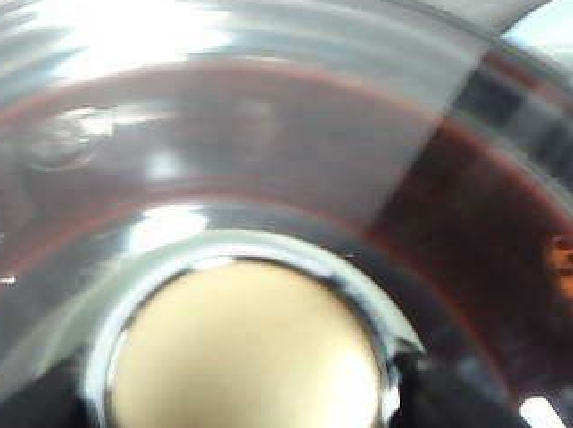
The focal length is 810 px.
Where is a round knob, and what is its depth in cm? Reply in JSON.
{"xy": [245, 386], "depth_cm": 10.2}
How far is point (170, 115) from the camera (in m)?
0.200
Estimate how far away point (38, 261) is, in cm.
19.9
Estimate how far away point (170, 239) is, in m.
0.200
